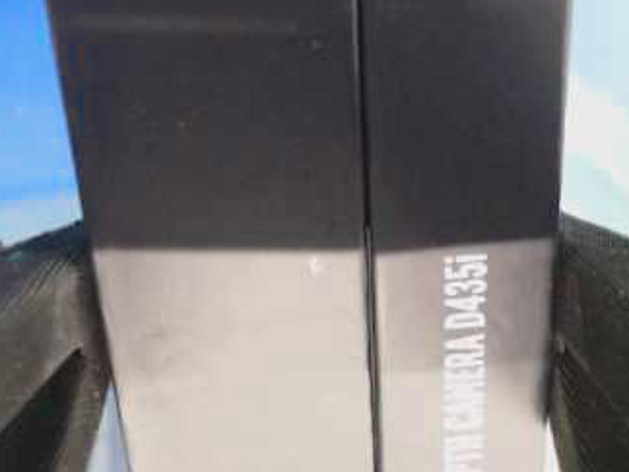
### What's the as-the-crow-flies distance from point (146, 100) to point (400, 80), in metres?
0.028

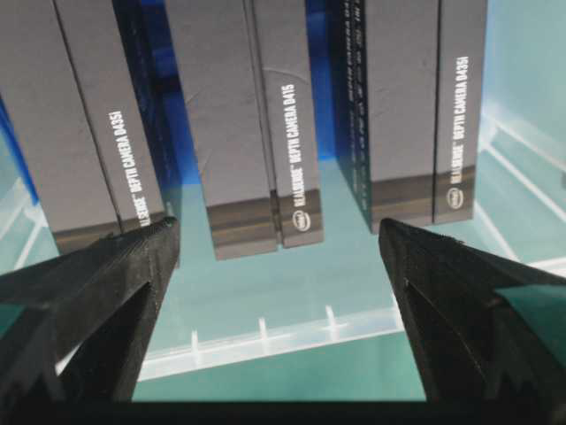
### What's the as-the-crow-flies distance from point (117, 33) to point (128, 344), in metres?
0.140

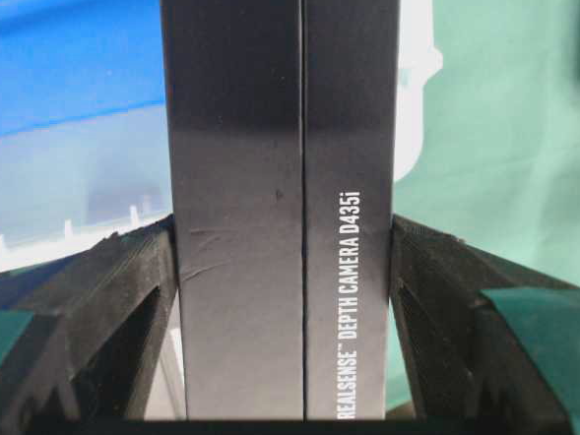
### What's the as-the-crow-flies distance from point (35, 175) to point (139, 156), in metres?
0.058

